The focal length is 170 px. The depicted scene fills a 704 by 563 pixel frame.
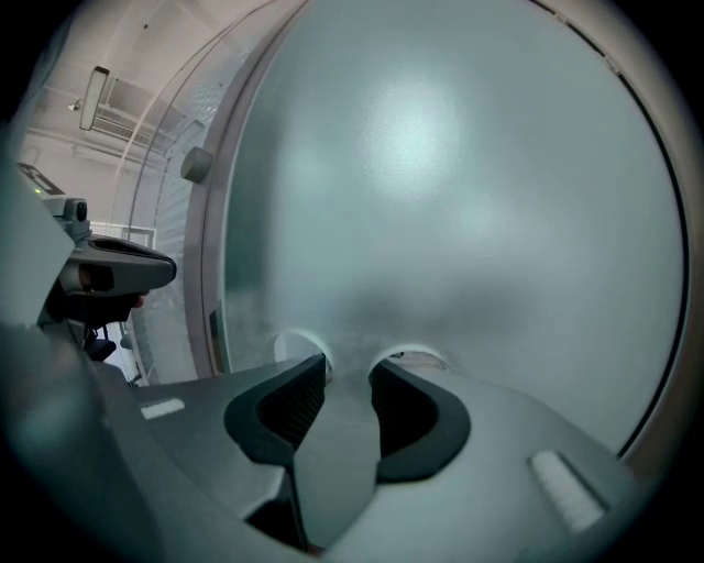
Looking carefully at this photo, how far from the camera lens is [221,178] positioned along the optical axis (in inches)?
4.06

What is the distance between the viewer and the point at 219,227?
0.355 ft

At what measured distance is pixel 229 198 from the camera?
0.111 m

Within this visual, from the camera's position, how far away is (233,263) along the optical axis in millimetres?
115

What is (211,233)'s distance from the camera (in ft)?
0.344

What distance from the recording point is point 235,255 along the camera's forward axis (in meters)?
0.115
